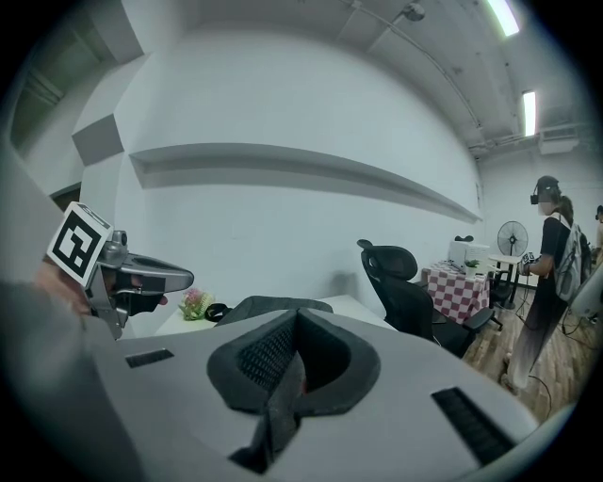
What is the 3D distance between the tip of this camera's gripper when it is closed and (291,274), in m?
0.70

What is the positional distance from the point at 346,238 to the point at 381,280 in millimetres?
378

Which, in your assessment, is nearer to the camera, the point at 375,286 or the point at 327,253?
the point at 375,286

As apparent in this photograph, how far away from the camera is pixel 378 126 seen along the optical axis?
0.77m

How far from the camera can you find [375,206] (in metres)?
0.96

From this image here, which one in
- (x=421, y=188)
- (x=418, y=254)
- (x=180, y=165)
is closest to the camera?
(x=180, y=165)

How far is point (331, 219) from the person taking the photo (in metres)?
0.85

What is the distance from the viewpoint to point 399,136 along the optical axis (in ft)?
2.76

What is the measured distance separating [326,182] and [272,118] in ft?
1.52

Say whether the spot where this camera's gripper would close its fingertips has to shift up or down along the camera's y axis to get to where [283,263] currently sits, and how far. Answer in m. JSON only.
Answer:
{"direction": "down", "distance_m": 0.080}

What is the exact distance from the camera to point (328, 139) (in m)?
0.66

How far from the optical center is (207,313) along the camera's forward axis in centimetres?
42.5

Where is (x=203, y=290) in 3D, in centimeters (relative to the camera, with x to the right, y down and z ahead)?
(-51.2, 27.4, 64.9)

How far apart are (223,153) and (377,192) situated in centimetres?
102.5

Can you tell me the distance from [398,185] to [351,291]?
3.030 feet

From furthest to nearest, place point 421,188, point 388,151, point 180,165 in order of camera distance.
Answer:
1. point 421,188
2. point 388,151
3. point 180,165

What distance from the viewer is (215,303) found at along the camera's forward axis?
469 mm

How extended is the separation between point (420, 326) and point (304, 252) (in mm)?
654

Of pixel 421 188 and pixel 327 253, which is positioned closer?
pixel 327 253

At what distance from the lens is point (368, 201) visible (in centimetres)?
93.9

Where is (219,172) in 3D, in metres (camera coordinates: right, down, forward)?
(-0.421, -0.345, 0.641)

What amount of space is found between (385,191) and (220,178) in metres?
1.14

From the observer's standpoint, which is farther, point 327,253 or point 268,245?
point 327,253

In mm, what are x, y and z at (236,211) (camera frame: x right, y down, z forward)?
(-328, -142, 684)

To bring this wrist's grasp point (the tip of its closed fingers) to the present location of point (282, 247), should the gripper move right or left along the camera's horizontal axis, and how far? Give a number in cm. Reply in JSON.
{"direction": "left", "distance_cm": 9.2}

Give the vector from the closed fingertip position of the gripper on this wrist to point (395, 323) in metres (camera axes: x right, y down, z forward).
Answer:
(0.425, 0.320, 0.399)

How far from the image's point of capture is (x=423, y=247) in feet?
3.88
